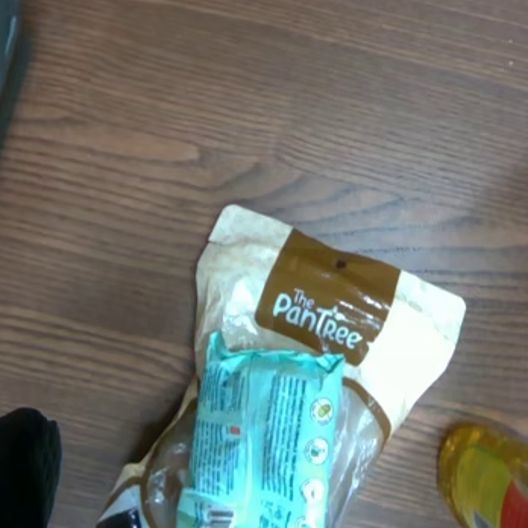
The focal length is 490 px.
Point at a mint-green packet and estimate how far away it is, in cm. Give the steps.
Pixel: (257, 490)
Opposite edges: (195, 433), (332, 448)
Apparent span = √((332 − 195)² + (448 − 433)²) = 138 px
Physical span ≈ 6.9 cm
Depth = focal length × physical span / apparent span = 490 × 6.9 / 138 = 24.5 cm
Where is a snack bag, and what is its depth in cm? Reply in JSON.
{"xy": [296, 295], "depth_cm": 27.1}
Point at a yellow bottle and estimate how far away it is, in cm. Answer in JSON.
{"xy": [483, 477], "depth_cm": 25.5}
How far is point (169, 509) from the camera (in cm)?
25.9
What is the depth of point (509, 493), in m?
0.229
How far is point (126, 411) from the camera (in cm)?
29.6
